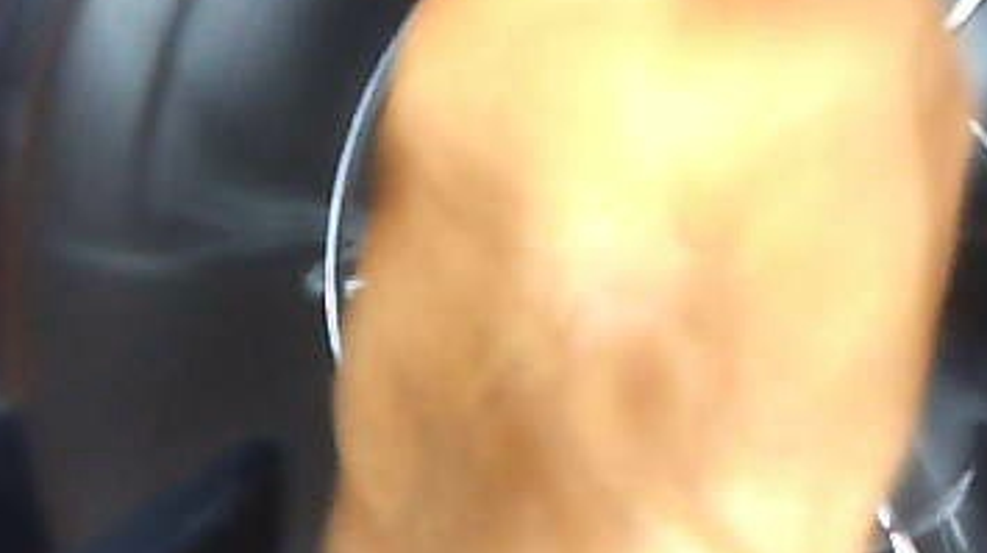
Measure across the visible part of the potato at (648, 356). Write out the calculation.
Real size ~ 4.9 cm
Endpoints: (347, 309), (921, 400)
Size in pixels = sqrt((921 - 347)**2 + (400 - 309)**2) = 581 px
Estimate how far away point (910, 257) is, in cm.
9.9
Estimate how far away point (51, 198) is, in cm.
11.7
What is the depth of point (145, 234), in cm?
12.6
